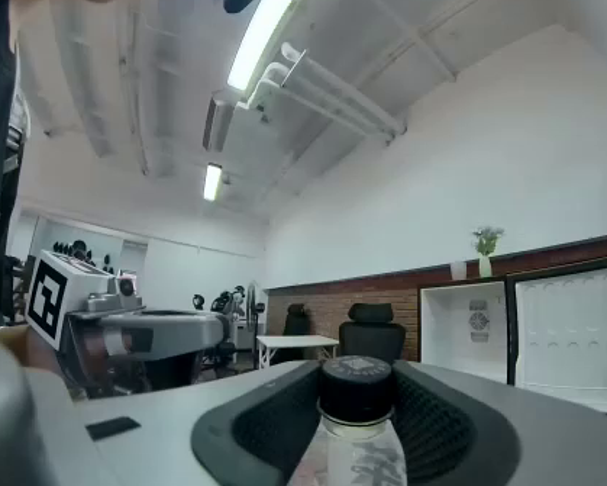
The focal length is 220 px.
farther from viewpoint the spot at pixel (532, 147) vs the spot at pixel (194, 277) ... The spot at pixel (194, 277)
farther from viewpoint the spot at pixel (160, 199) vs the spot at pixel (336, 260) ... The spot at pixel (160, 199)
farther from viewpoint the spot at pixel (207, 258) vs the spot at pixel (349, 124) ... The spot at pixel (207, 258)
measured depth of the spot at pixel (357, 196) ... 2.38 metres
point-to-point distance the spot at pixel (160, 199)–the spot at pixel (349, 124) ... 4.43 metres
the spot at pixel (357, 196) to the spot at pixel (532, 147) dist ... 1.75 metres
the spot at pixel (207, 258) to the spot at pixel (336, 260) dist ... 3.36 metres
